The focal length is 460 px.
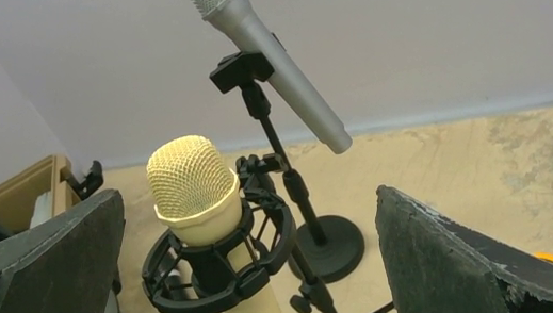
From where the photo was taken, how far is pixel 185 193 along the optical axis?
24.0 centimetres

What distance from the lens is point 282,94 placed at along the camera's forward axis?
0.474 meters

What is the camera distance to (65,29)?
0.859 meters

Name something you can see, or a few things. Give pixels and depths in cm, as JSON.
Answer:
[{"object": "black shock mount", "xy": [216, 268], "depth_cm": 25.6}, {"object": "thin stand", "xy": [260, 110], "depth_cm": 50.9}]

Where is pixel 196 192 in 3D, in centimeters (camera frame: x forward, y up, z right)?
(24.1, -1.8, -4.2)

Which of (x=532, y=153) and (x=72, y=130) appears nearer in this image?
(x=532, y=153)

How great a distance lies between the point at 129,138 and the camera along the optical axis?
3.381 ft

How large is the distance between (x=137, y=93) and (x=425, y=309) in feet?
2.937

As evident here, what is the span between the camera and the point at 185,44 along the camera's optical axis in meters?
0.823

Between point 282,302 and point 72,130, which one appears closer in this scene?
point 282,302

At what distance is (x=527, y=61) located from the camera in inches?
27.97

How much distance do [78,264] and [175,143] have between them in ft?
0.471

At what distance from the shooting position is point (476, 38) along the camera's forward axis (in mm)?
704

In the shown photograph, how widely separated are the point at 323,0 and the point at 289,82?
1.008ft

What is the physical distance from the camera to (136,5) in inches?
31.11

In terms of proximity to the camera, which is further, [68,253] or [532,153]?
[532,153]

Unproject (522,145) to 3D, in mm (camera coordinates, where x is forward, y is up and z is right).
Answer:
(677, 17, 350)

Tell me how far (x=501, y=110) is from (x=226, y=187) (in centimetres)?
63.7
